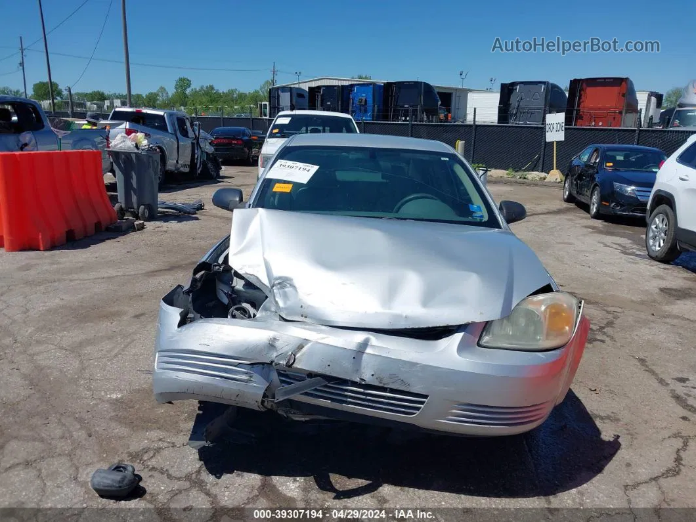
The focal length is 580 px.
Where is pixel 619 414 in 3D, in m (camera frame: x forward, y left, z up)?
(3.68, -1.72, -0.98)

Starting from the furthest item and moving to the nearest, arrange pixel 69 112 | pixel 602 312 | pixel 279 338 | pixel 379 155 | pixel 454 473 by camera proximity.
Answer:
1. pixel 69 112
2. pixel 602 312
3. pixel 379 155
4. pixel 454 473
5. pixel 279 338

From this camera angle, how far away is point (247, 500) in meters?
2.67

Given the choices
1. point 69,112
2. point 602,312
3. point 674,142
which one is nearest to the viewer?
point 602,312

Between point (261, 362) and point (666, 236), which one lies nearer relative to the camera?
point (261, 362)

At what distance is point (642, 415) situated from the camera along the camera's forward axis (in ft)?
12.0

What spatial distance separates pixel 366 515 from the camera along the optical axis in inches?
103

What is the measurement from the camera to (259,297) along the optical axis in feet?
9.72

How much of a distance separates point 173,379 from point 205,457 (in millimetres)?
611

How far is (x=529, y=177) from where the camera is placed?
65.2ft

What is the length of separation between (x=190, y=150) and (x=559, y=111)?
672 inches

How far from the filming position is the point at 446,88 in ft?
134

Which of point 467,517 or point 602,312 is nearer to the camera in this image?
point 467,517

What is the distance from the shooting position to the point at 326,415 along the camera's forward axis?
255 cm

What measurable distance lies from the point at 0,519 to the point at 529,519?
2321 millimetres

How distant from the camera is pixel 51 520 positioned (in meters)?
2.50

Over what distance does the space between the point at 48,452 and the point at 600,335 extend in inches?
169

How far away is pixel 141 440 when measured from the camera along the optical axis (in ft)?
10.3

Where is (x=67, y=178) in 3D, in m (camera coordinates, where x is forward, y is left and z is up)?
(7.68, 3.73, 1.10)

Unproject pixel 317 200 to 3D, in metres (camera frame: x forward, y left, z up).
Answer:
(3.91, 0.21, 0.41)

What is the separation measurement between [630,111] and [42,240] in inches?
935

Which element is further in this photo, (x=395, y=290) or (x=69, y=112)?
(x=69, y=112)

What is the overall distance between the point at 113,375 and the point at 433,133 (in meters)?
21.1
